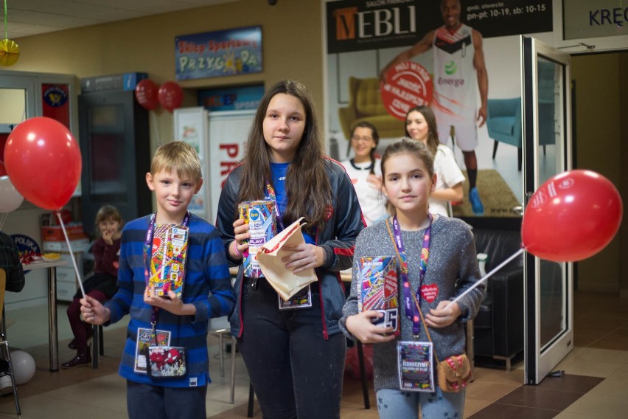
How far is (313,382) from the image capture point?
210 cm

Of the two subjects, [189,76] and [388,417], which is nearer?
[388,417]

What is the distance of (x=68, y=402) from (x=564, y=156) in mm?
3518

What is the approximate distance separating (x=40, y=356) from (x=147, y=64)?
357cm

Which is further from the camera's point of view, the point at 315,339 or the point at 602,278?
the point at 602,278

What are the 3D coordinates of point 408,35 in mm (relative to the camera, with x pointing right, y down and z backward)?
(789, -1447, -6297)

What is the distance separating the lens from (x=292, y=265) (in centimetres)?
202

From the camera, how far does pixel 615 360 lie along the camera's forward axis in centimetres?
512

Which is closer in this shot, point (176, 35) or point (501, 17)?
point (501, 17)

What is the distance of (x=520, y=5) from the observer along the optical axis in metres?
5.72

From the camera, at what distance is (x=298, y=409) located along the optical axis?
2.12m

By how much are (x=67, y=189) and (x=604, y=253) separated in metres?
6.56

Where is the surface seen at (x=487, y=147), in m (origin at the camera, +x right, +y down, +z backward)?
(1.36, -0.49, -5.90)

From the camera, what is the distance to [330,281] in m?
2.17

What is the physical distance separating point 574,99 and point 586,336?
3.08m

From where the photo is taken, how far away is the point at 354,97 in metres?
6.61

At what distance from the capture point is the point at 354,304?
6.61 ft

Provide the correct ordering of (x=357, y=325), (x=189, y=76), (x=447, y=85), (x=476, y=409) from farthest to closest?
(x=189, y=76) → (x=447, y=85) → (x=476, y=409) → (x=357, y=325)

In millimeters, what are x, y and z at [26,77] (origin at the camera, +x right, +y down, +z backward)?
(-3108, -1420, -8156)

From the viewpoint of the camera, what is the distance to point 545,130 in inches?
187

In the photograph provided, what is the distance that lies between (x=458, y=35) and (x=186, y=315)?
449 cm

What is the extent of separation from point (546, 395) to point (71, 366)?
10.3 feet

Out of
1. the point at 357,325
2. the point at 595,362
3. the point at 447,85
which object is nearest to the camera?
the point at 357,325
